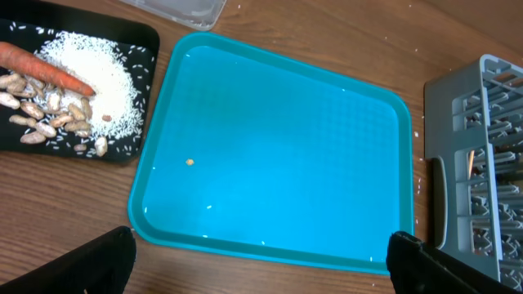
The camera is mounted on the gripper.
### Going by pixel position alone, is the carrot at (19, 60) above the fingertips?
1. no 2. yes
2

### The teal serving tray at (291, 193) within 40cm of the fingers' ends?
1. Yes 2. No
1

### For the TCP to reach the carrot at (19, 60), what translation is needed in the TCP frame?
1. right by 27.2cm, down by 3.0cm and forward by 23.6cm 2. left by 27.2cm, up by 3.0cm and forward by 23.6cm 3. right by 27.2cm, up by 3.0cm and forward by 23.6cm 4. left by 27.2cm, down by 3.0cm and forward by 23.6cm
2

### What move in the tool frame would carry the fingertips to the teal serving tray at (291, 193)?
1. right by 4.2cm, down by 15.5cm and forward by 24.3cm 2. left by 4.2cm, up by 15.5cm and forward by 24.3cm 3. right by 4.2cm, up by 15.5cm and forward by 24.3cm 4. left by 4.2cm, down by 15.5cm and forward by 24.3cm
1

